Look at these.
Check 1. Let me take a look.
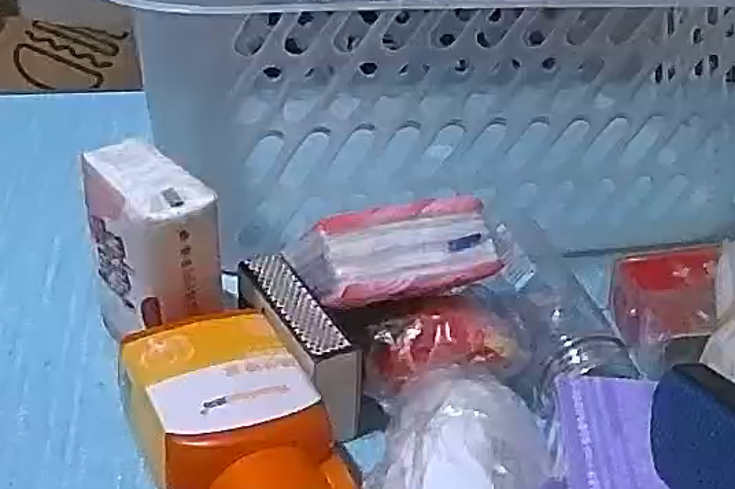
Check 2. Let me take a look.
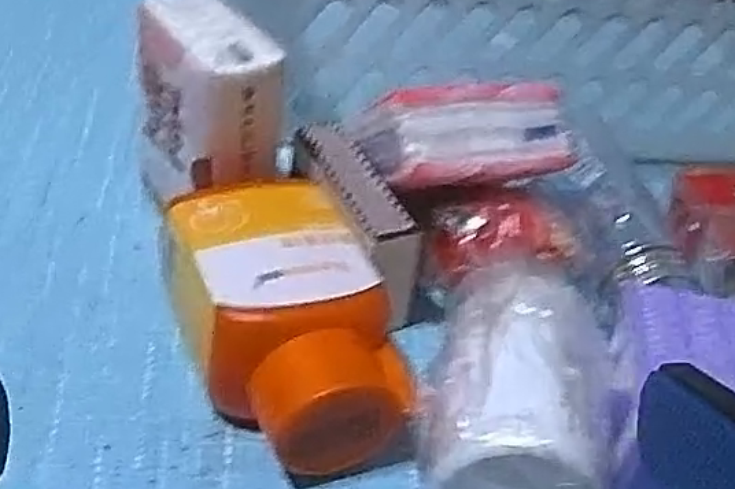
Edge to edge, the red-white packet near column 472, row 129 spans 0.030 m.
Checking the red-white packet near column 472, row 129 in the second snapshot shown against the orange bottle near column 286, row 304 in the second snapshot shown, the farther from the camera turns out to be the red-white packet.
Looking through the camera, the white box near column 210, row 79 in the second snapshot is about 0.278 m away.
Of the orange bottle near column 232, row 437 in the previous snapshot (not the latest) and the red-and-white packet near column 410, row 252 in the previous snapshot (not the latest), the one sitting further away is the red-and-white packet.
